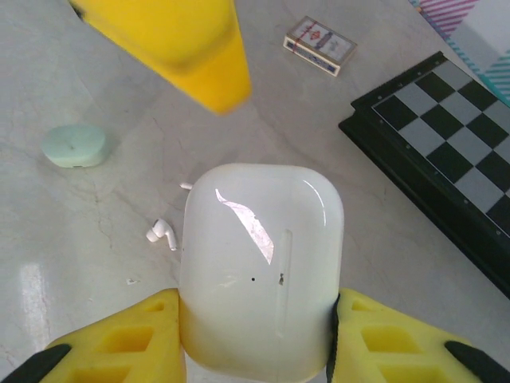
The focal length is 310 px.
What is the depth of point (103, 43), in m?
0.404
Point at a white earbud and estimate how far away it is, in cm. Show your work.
Location: (164, 233)
Edges: (152, 226), (176, 246)
Span in pixels = sqrt((176 - 152)^2 + (246 - 226)^2) = 31 px
Physical span ≈ 3.0 cm
Depth = focal length * physical span / span in pixels = 310 * 3.0 / 31 = 30.0 cm
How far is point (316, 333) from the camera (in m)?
0.074
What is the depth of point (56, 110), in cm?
34.9
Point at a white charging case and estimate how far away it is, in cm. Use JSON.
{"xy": [261, 263], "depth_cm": 7.9}
